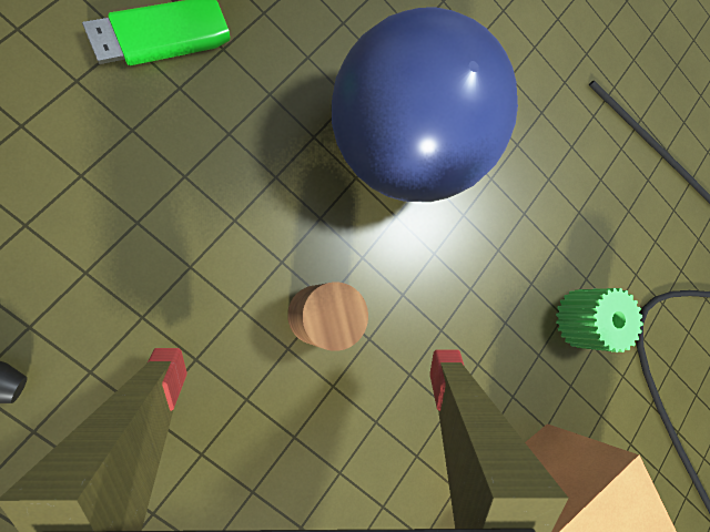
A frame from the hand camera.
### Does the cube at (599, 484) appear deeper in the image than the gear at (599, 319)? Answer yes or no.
No.

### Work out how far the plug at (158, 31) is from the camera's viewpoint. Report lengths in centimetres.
About 16.4 cm.

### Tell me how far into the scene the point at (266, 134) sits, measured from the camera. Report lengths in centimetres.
About 18.2 cm.

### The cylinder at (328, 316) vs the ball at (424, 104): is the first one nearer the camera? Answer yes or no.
No.

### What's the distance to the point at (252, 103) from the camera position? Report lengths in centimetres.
About 18.1 cm.

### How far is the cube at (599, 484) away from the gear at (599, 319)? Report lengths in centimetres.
About 6.9 cm.

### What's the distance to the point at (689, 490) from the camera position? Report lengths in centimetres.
About 24.2 cm.

